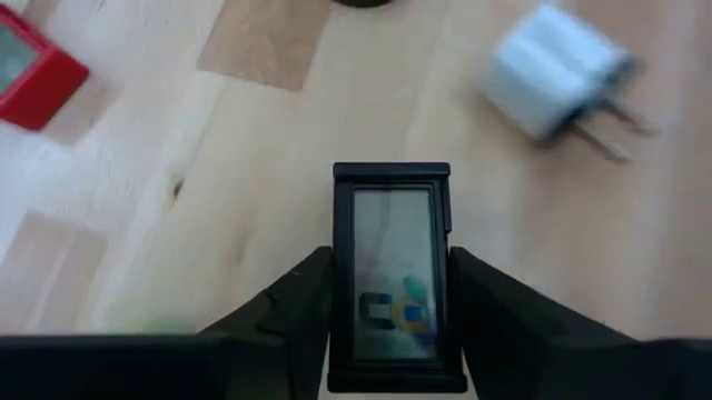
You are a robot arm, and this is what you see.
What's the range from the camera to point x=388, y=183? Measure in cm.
Somewhere near 10.6 cm.
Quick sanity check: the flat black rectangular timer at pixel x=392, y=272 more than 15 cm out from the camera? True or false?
False.
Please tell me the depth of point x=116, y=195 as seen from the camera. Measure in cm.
Around 14.0 cm.
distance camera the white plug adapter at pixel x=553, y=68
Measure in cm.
The camera is 10.4 cm from the white plug adapter at pixel x=553, y=68.
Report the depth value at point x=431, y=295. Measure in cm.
Roughly 9.7 cm from the viewpoint.
